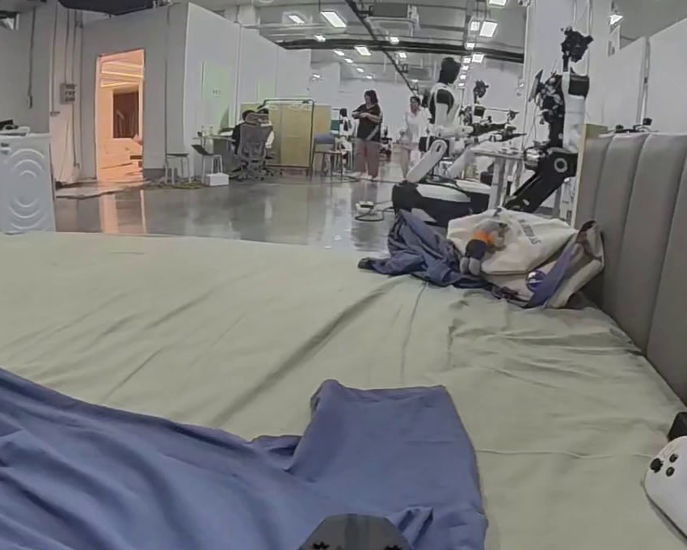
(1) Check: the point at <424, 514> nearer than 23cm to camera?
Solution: Nope.
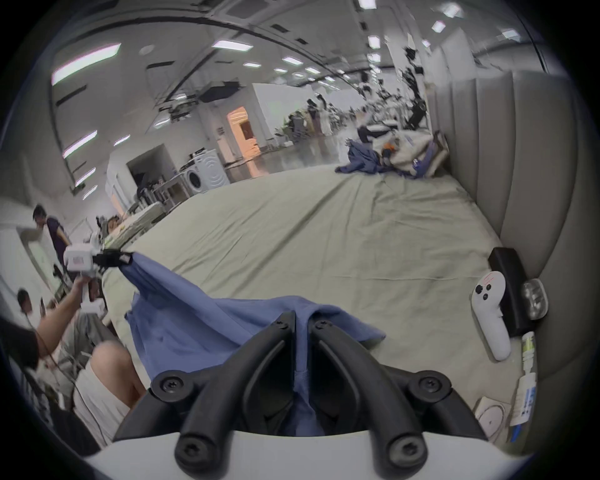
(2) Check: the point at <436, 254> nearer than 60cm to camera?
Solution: Yep.
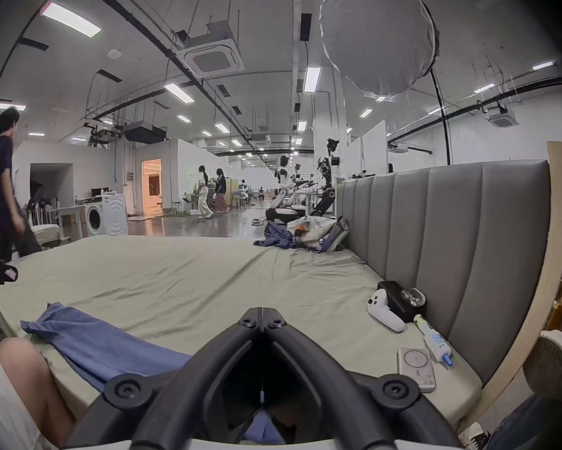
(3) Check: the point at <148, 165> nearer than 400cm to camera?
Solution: Nope.
